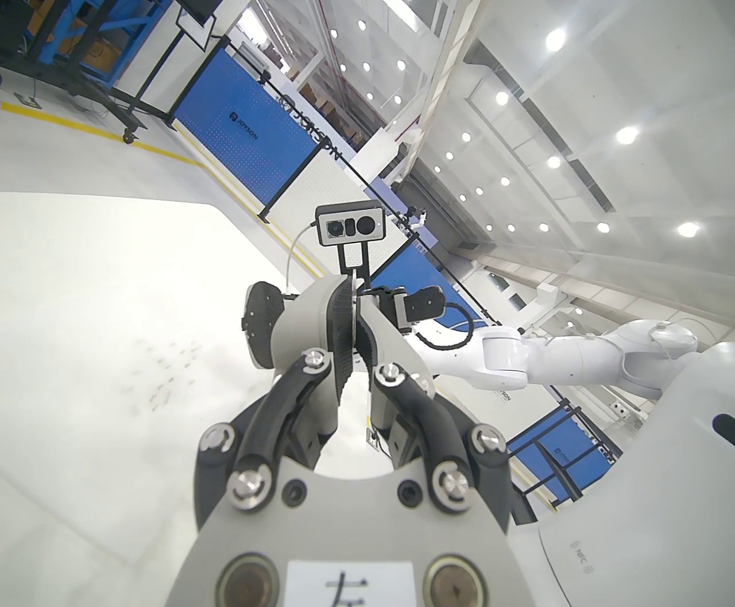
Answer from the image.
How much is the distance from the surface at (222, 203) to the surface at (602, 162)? About 15.3 feet
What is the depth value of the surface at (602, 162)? About 11.0 feet
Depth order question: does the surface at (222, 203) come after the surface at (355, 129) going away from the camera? No
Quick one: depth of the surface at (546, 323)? About 18.6 feet
